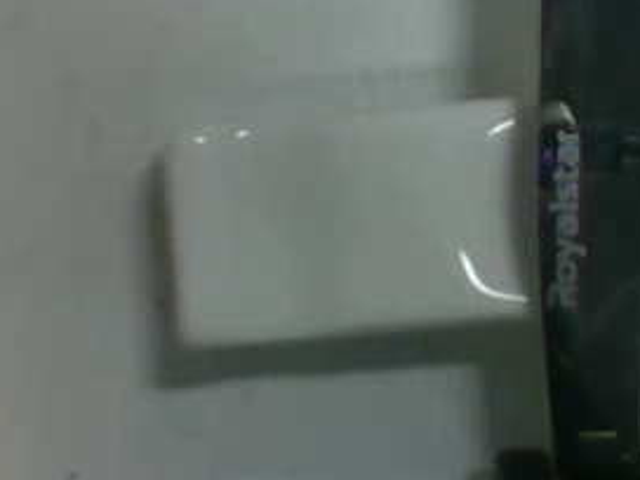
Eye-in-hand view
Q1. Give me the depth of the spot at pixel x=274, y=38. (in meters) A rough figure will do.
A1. About 0.20m

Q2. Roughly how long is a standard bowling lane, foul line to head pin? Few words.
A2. About 18 metres (60 feet)

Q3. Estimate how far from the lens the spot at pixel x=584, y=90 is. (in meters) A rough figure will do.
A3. About 0.17m

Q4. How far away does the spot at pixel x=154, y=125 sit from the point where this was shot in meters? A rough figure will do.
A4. About 0.20m

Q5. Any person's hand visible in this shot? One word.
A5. No

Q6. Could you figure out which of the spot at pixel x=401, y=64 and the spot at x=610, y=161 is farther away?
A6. The spot at pixel x=401, y=64

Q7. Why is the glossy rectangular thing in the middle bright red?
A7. It isn't red; it's white or pale grey.

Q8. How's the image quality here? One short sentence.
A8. The image is dim and blurry.

